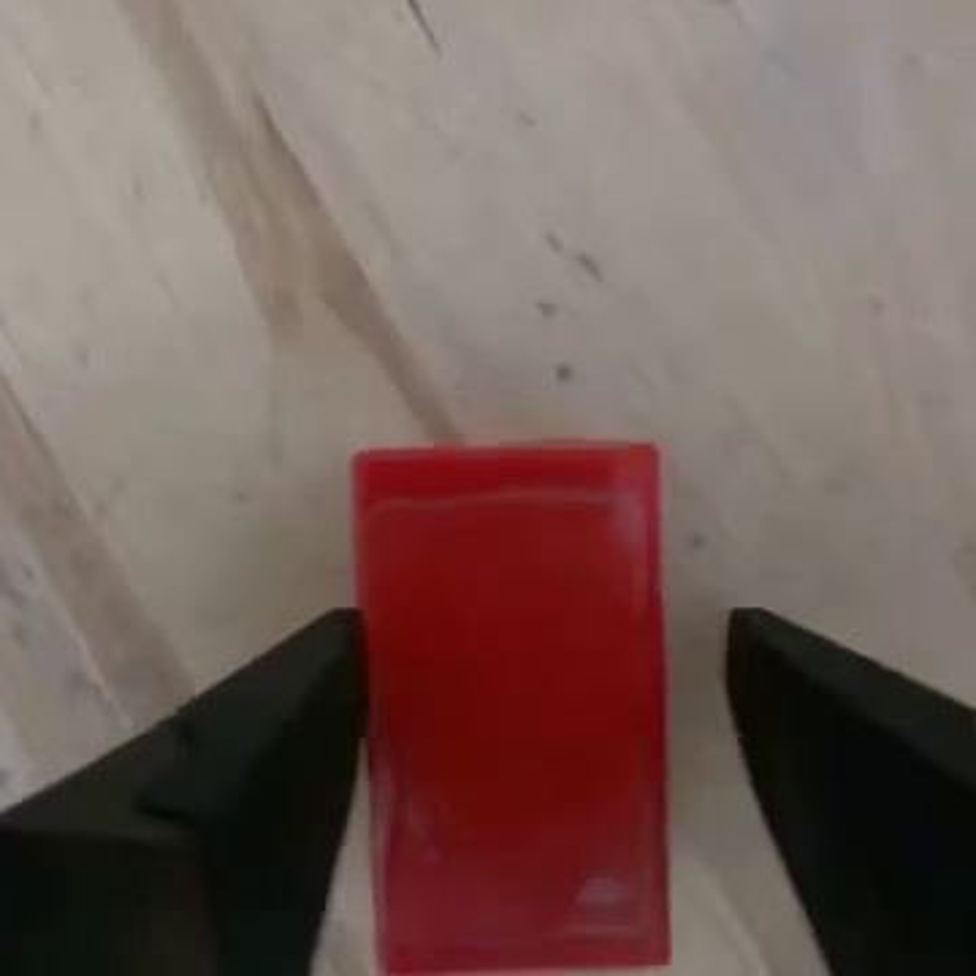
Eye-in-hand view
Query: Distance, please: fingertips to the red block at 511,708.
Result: 1.2cm
